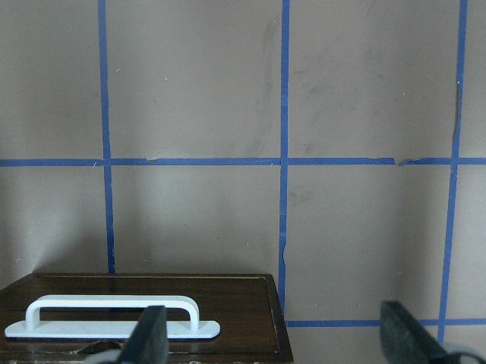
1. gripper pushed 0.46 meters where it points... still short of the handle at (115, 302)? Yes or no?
No.
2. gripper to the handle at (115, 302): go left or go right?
left
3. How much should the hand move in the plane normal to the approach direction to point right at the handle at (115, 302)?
Left: 0.142 meters, down: 0.079 meters.
